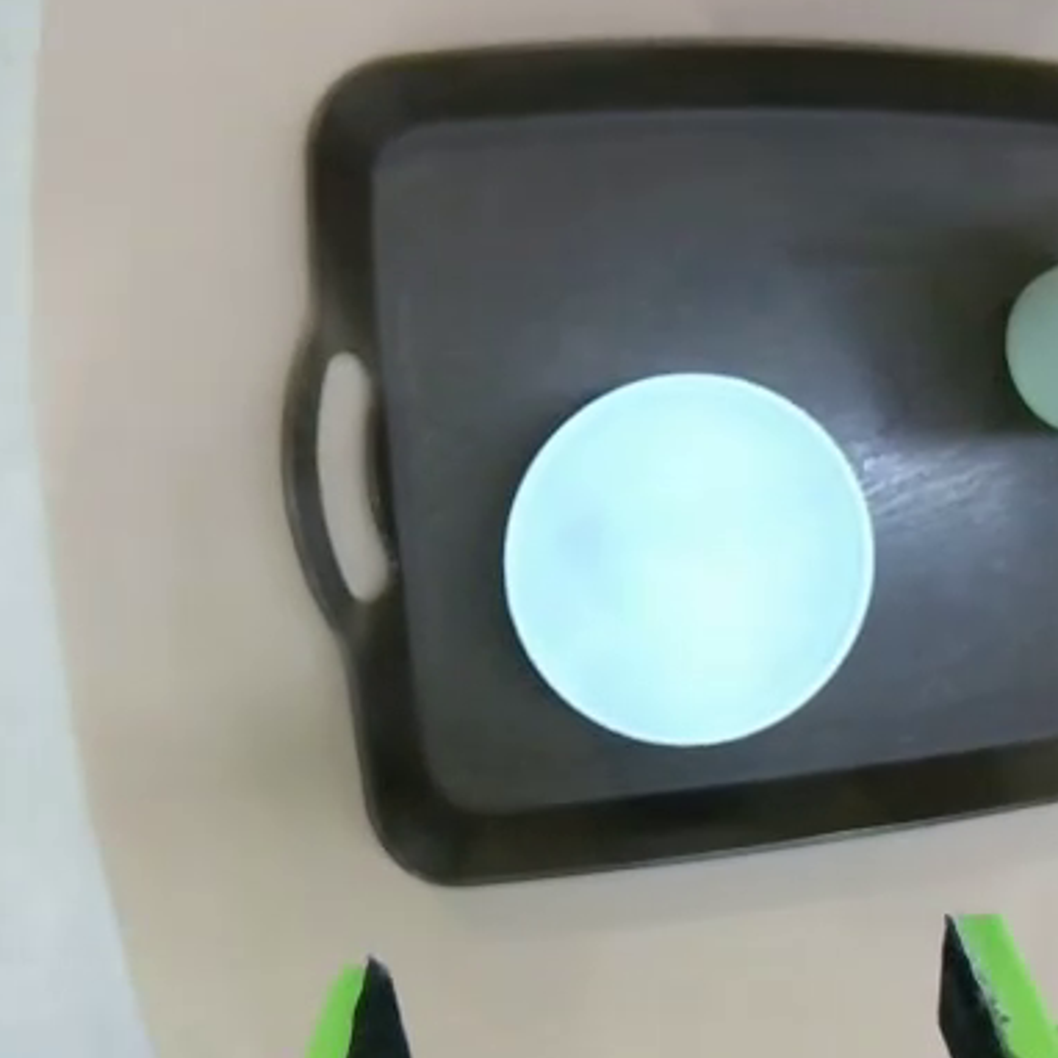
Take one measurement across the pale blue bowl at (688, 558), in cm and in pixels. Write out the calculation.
True size ≈ 12.0 cm
Opposite edges: (688, 375), (688, 746)
Apparent size = 746 - 375 = 371 px
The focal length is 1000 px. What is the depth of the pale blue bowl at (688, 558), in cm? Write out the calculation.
Distance from the camera = focal length · true size / apparent size = 1000 · 12.0 / 371 = 32.3 cm
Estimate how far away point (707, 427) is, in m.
0.320
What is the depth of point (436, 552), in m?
0.349
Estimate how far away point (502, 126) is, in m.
0.335
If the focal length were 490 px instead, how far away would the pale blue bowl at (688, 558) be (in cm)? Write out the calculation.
Distance from the camera = focal length · true size / apparent size = 490 · 12.0 / 371 = 15.8 cm
